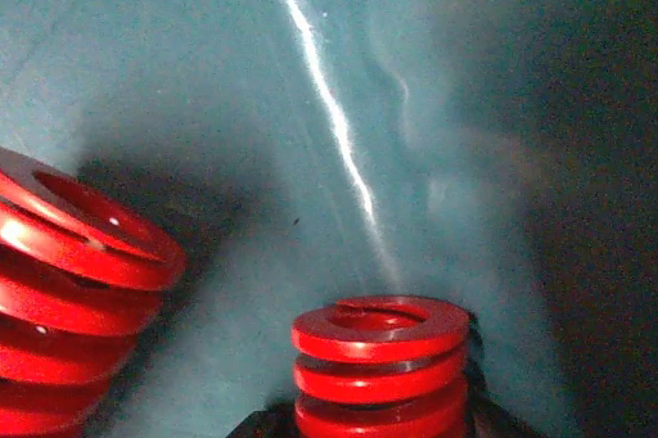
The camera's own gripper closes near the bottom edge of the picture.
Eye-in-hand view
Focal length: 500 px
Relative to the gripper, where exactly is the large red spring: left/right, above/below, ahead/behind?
0 centimetres to the right, 2 centimetres up, 2 centimetres back
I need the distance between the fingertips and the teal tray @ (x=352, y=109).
approx. 6 centimetres
